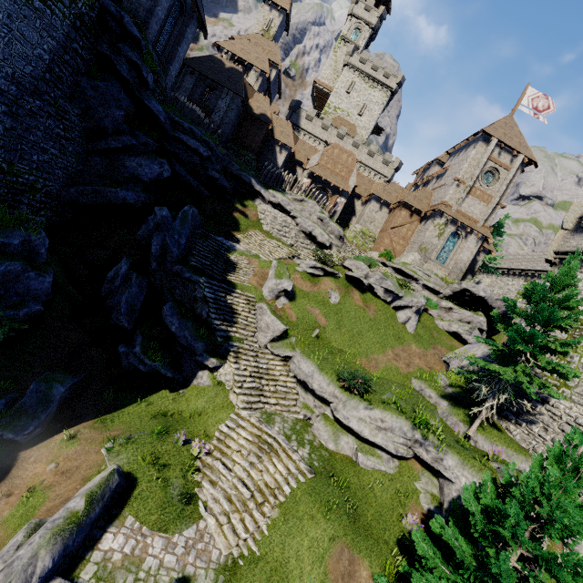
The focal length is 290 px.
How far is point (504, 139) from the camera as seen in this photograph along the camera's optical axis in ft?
100

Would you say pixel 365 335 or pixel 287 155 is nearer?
pixel 365 335

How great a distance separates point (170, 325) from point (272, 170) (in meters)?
20.7

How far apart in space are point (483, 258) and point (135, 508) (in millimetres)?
40004

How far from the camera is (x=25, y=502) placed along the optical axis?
9.11 m

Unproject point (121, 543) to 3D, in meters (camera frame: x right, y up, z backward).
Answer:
(-4.69, -6.96, -8.05)

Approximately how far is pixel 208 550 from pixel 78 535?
3.70 m

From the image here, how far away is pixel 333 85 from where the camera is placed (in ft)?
184

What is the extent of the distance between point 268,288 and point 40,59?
16.1 m

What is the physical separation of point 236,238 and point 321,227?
9.14 meters

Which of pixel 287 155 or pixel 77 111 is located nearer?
pixel 77 111

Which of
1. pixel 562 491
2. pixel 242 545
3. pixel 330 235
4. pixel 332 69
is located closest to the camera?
pixel 562 491

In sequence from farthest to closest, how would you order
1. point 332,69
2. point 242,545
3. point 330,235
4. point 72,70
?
point 332,69, point 330,235, point 72,70, point 242,545

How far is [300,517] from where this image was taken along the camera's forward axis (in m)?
9.84

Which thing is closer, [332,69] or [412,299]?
[412,299]

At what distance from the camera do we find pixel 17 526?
8.47 m

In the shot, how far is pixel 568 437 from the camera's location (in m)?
6.92

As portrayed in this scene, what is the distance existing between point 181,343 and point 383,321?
1543cm

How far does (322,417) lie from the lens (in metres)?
14.7

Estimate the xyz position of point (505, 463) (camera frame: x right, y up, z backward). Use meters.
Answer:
(9.70, -7.80, -13.23)

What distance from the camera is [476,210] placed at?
31.7m

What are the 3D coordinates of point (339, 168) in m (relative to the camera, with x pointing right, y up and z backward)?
(5.98, 15.33, -36.47)

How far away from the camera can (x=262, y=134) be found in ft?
107
